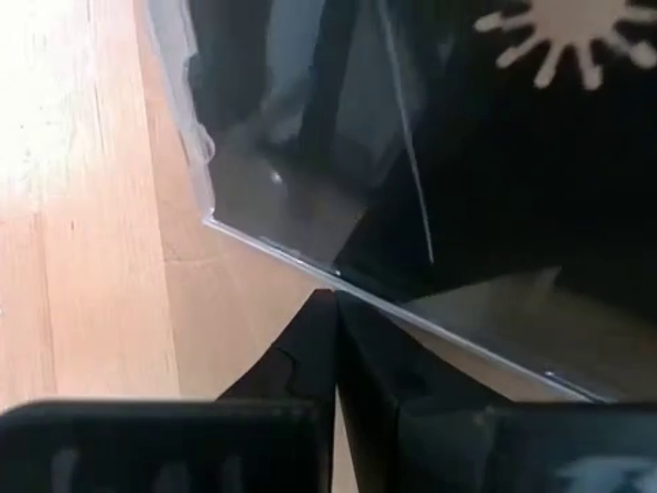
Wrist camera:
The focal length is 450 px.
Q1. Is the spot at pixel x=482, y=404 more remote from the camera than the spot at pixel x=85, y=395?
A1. No

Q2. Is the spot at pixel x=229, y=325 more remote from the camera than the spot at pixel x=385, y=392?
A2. Yes

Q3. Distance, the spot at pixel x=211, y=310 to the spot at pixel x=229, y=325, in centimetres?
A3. 0.6

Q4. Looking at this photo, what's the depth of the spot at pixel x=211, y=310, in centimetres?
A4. 11.5

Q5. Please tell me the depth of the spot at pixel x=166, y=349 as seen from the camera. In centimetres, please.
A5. 11.8

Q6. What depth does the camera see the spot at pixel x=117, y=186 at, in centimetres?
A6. 12.5

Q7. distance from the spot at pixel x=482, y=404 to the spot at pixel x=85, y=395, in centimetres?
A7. 11.4

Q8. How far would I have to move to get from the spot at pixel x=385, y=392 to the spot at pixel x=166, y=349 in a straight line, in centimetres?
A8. 7.5

